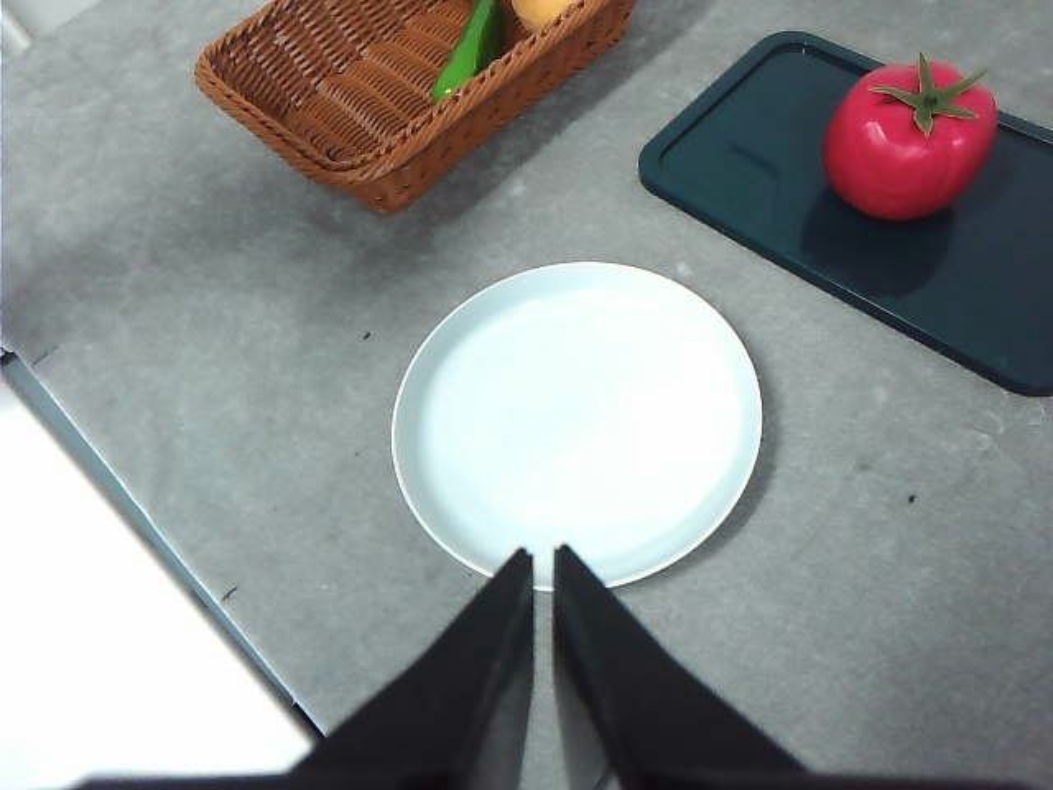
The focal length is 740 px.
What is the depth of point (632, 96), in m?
0.50
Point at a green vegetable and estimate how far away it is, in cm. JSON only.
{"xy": [481, 45], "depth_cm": 49.4}
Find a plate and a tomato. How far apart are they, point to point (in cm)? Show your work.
Plate: pixel (579, 407), depth ≈ 38.8 cm
Tomato: pixel (912, 130), depth ≈ 36.4 cm
Difference in the image plane ≈ 21.0 cm
Depth difference = 38.8 − 36.4 = 2.4 cm
Total distance = √(difference in the image plane² + depth difference²) = √(21.0² + 2.4²) = 21.1 cm
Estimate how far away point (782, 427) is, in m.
0.37
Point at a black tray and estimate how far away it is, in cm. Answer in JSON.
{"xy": [960, 278], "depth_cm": 38.9}
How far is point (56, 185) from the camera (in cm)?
55.4
